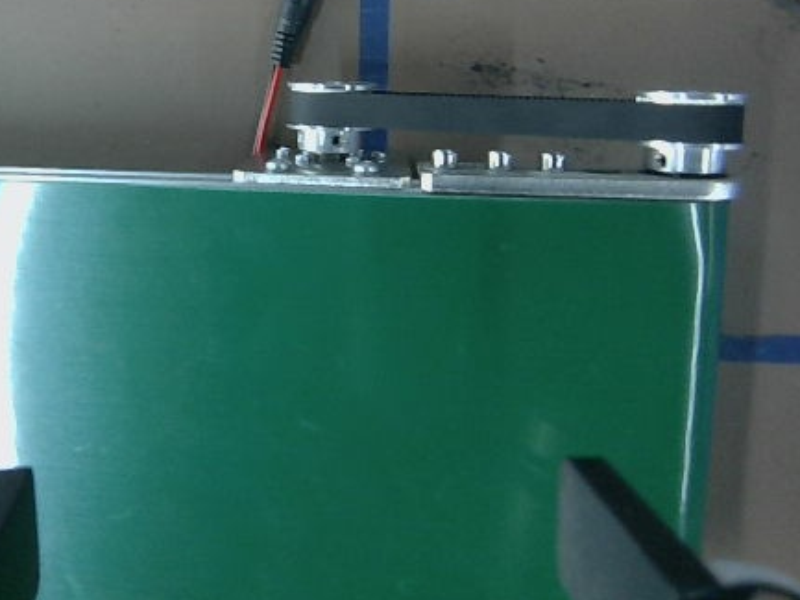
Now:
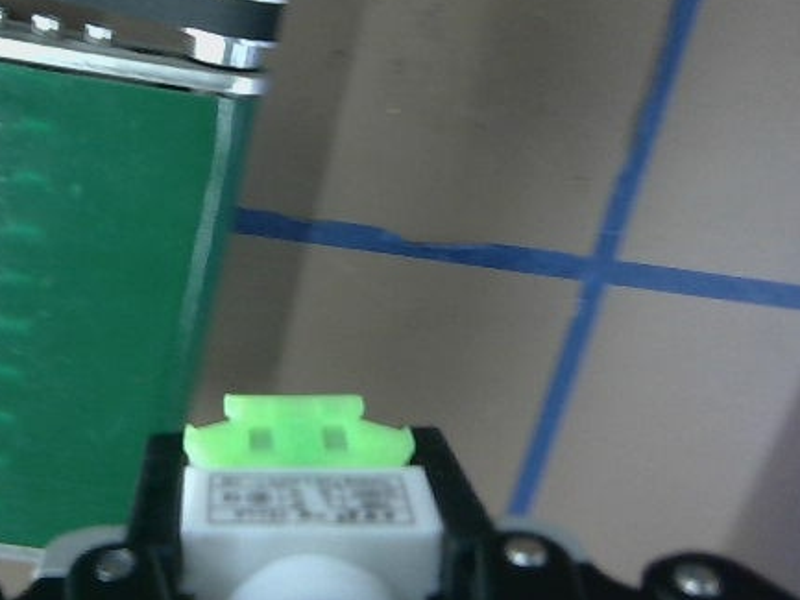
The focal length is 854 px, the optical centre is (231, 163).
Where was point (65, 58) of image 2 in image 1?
[535, 186]
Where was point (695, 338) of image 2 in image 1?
out of view
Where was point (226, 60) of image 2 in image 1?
[691, 167]
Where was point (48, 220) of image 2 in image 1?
[527, 352]
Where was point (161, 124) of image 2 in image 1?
[638, 240]
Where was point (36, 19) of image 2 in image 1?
[491, 155]
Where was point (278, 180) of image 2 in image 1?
hidden
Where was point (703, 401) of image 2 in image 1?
out of view
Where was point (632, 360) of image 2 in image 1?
out of view
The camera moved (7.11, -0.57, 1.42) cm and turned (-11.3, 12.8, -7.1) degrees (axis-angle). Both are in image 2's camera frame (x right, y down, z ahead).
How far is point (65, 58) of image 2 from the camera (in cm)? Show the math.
Same point in image 1: (535, 186)
Lens distortion: small
With the camera's turn undone = (535, 186) rotated by (11.3, -12.8, 7.1) degrees = (340, 44)
Disparity in x = 340 - 65 = 275 px
Pixels from centre = 340 - 231 = 109 px
Depth = (focal length * move right - pixels from centre * move ahead) / disparity = (854 * 7.11 - 109 * 1.42) / 275 = (6071.94 - 154.78) / 275 = 5917.16 / 275 = 21.5 cm
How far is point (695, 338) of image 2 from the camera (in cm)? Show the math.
Same point in image 1: out of view, so can't triangulate
Depth ≈ 33.2 cm
